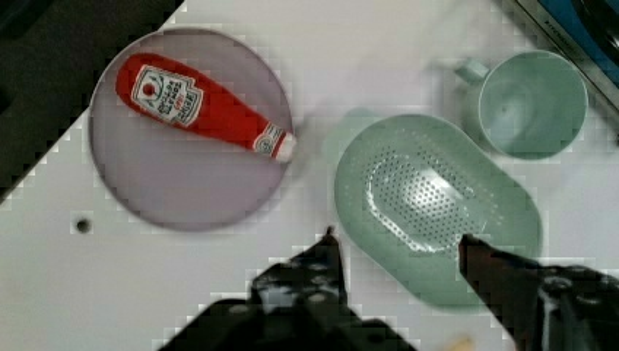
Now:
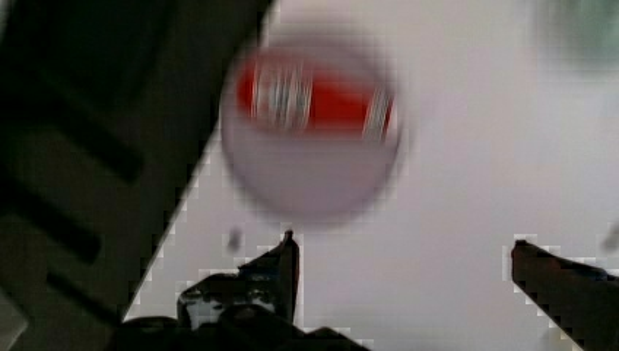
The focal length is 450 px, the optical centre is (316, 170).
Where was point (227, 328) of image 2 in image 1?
on the gripper
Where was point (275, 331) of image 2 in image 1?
on the gripper
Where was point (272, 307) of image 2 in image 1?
on the gripper
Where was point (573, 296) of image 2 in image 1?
on the gripper
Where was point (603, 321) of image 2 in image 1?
on the gripper
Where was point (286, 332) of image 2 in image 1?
on the gripper
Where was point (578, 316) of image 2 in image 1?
on the gripper
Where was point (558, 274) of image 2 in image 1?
on the gripper
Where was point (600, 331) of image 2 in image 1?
on the gripper
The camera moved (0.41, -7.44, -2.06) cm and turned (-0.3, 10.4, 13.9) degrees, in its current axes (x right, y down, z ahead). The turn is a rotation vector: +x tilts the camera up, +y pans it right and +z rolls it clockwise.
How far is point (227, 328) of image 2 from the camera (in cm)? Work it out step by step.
Same point in image 1: it moves with the camera, so can't triangulate
Depth ≈ 9.9 cm
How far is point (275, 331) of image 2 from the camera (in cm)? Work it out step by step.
Same point in image 1: it moves with the camera, so can't triangulate
Depth ≈ 9.6 cm
